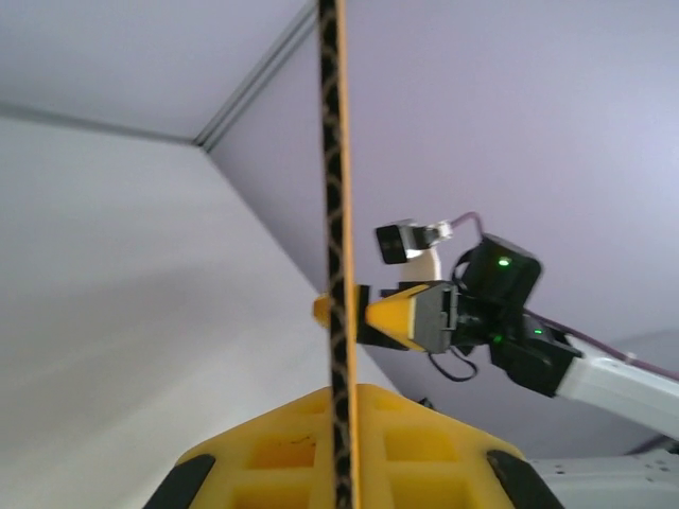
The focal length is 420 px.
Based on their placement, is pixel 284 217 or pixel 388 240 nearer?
pixel 388 240

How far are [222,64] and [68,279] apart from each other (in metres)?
0.517

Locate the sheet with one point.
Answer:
(334, 160)

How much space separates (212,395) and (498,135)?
2.051 ft

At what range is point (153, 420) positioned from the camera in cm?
39.4

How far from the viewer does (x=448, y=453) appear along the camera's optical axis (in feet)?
0.216

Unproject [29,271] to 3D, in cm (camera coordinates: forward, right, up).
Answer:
(40.1, -29.9, -1.7)

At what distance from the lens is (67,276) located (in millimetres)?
430

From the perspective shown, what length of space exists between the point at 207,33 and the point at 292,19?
0.203m

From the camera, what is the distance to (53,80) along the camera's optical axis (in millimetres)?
558

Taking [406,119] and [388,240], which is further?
[406,119]

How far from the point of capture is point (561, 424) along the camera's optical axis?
0.790 metres

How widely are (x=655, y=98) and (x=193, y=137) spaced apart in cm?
84.8

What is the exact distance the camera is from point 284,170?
86.7cm

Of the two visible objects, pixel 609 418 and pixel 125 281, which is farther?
pixel 609 418

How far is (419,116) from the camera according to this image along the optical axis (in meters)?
0.772

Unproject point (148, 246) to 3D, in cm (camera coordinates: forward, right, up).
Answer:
(55.3, -25.2, 1.1)

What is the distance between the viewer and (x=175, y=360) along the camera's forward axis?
46.3 centimetres
